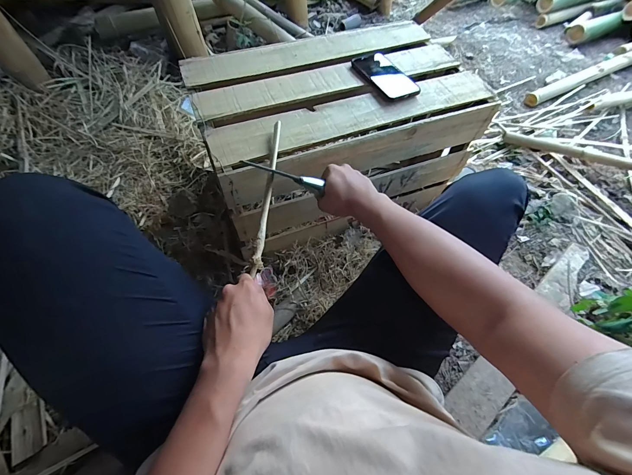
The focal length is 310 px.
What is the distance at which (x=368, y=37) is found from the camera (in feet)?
2.44

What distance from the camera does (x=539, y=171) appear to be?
1.01 meters

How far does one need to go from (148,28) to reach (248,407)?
156.6 centimetres

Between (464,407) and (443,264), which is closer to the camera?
(443,264)

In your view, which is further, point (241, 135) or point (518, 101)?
point (518, 101)

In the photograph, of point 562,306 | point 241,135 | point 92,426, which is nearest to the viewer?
point 92,426

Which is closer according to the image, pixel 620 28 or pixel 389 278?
pixel 389 278

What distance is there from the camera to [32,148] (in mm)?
921

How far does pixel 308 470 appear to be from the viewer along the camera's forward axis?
0.783 feet

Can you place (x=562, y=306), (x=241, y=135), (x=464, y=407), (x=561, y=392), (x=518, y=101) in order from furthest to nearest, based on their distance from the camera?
(x=518, y=101) → (x=562, y=306) → (x=464, y=407) → (x=241, y=135) → (x=561, y=392)

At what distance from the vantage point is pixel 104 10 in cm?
149.3

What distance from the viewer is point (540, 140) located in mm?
1047

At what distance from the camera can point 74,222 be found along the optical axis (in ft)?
1.01

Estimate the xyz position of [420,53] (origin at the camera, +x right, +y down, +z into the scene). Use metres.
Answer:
(0.240, -0.424, 0.707)

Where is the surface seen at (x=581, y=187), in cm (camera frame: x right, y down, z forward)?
(84.6, -16.1, 97.5)

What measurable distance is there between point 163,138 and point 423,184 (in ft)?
2.71

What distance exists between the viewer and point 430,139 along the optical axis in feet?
2.09

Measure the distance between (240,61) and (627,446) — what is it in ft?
2.63

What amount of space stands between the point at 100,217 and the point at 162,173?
0.71 m

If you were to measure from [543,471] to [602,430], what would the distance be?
0.06 meters

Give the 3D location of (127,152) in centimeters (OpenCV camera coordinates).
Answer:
(-59.2, -26.6, 96.4)

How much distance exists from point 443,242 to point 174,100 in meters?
1.09

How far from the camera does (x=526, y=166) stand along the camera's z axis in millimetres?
1023
